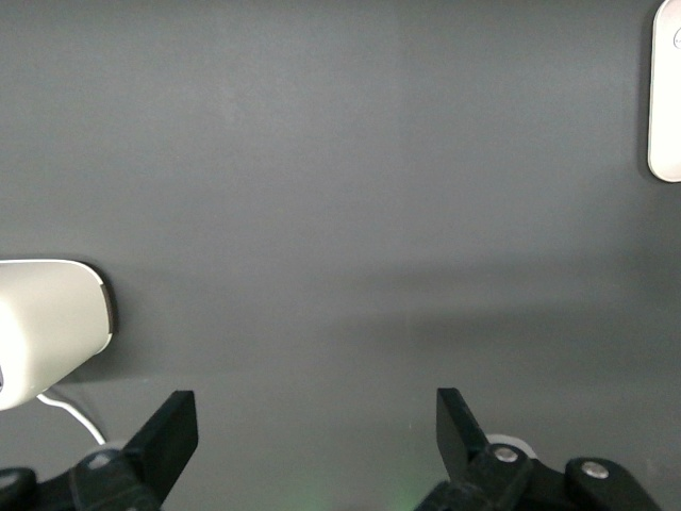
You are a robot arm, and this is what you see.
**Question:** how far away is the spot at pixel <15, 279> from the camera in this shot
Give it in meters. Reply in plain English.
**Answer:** The distance between the lens and the spot at pixel <15, 279> is 0.451 meters.

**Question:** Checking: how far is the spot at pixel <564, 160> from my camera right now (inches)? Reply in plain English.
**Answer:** The spot at pixel <564, 160> sits 20.3 inches from the camera.

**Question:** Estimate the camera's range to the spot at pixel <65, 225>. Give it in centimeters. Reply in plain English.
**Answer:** The spot at pixel <65, 225> lies at roughly 53.7 centimeters from the camera.

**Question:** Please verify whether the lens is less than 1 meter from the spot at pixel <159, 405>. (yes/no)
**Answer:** yes

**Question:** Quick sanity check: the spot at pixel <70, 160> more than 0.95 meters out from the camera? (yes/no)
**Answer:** no

